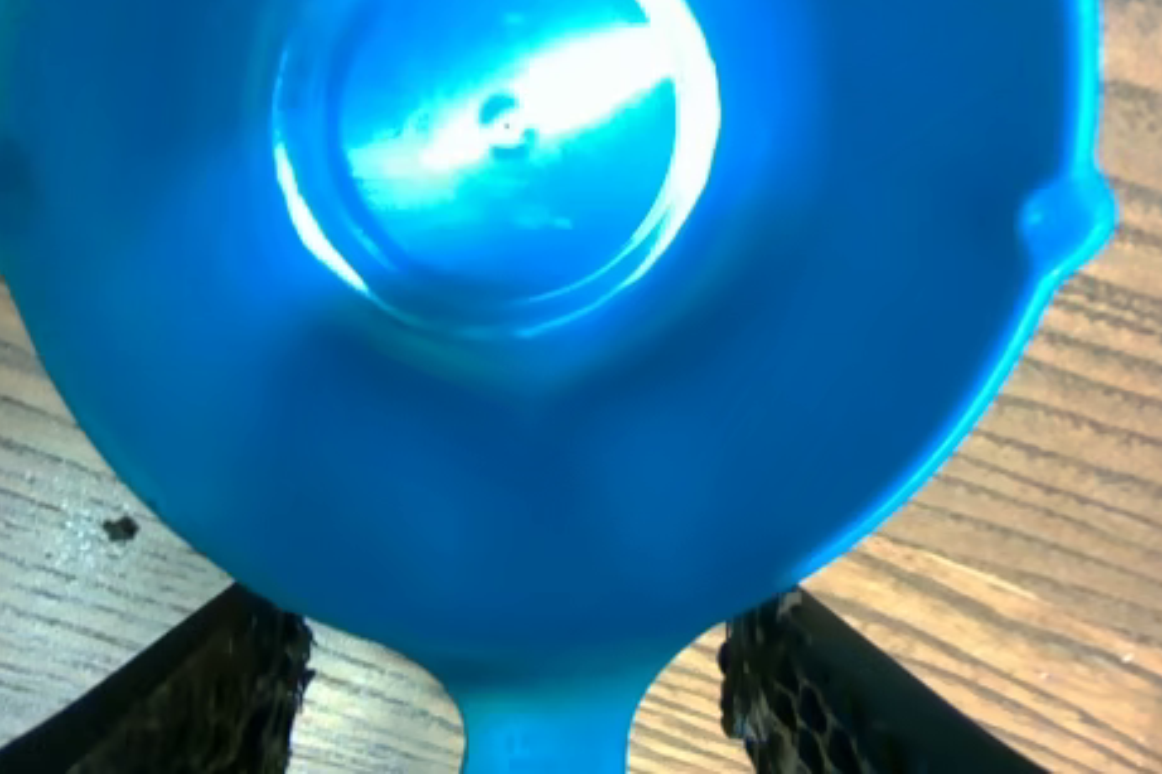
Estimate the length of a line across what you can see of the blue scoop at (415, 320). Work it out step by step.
Actual span ≈ 8.6 cm
Opposite edges: (26, 320), (1034, 320)
Span in pixels = 1034 - 26 = 1008 px
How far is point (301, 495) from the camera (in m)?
0.082
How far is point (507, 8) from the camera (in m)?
0.099
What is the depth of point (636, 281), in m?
0.110
